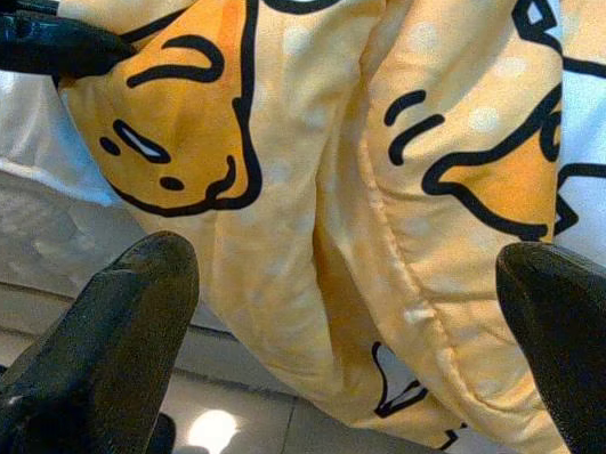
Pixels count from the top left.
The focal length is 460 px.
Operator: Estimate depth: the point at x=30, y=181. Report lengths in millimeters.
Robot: Estimated at 321 mm.
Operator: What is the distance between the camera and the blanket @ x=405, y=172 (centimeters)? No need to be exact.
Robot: About 19 cm from the camera.
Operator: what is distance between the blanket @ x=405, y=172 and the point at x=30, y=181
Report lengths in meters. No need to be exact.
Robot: Around 0.27 m, point to point.
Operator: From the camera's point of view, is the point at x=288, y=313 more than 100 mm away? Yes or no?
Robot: Yes.
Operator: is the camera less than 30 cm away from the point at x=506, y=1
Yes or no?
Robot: Yes.
